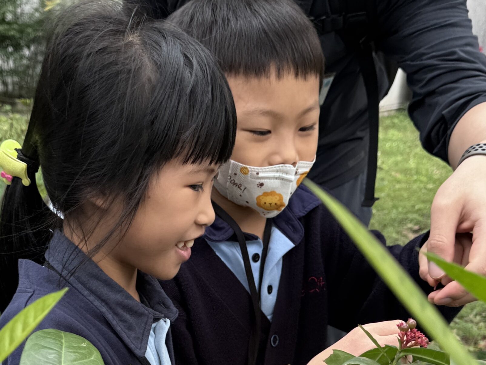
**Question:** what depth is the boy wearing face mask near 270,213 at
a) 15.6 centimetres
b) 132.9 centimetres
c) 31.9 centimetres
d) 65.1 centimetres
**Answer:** b) 132.9 centimetres

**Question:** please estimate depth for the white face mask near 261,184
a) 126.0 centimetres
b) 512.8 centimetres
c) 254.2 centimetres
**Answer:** a) 126.0 centimetres

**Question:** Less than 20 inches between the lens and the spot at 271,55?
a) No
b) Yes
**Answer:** a) No

